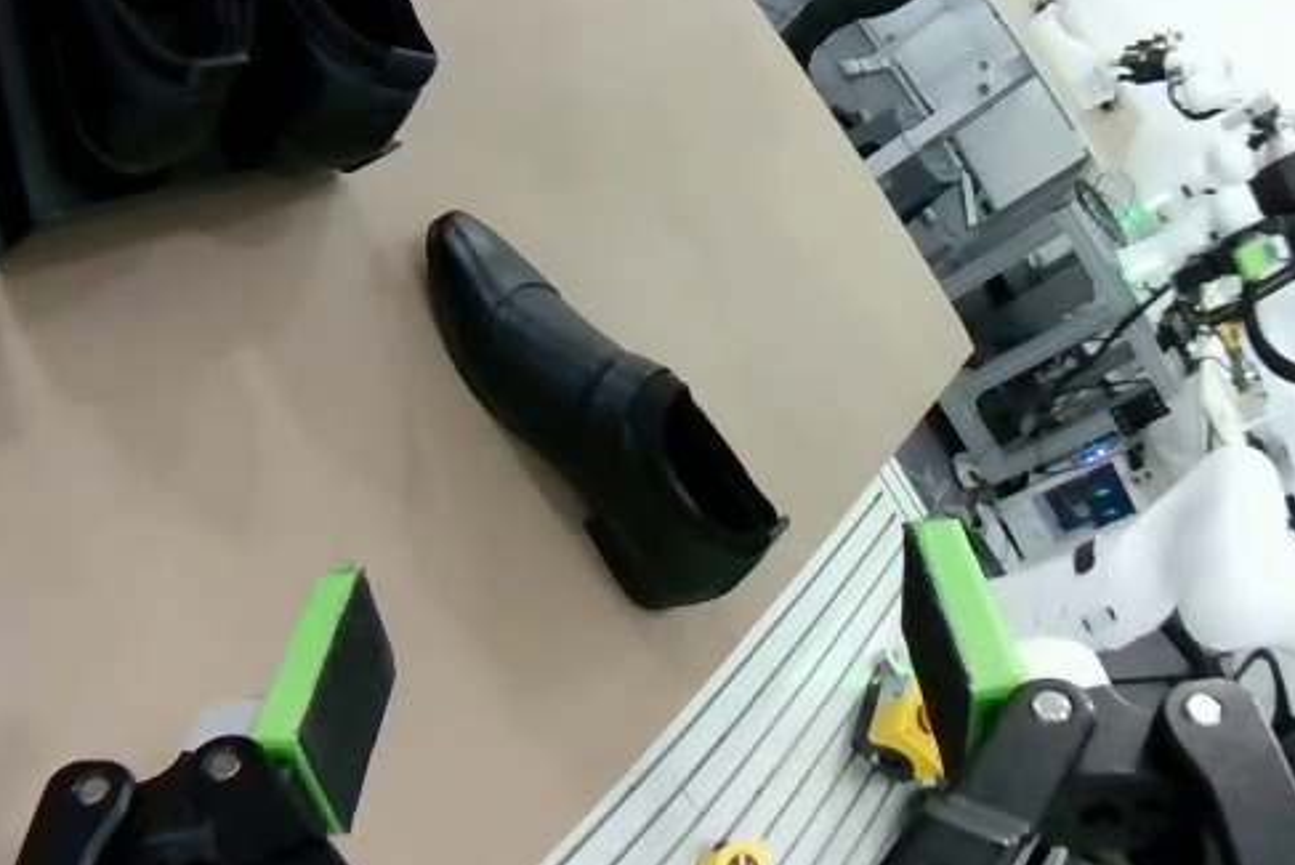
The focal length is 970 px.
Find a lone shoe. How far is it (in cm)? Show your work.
Pixel: (602, 419)
Opposite edges: (447, 215), (730, 588)
Size in the image = √((730 - 447)² + (588 - 215)²) = 468 px
True size ≈ 27.0 cm
Distance from the camera = focal length · true size / size in the image = 970 · 27.0 / 468 = 56.0 cm
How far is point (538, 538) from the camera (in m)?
0.54
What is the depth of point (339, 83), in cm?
39.3
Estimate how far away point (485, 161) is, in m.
0.66
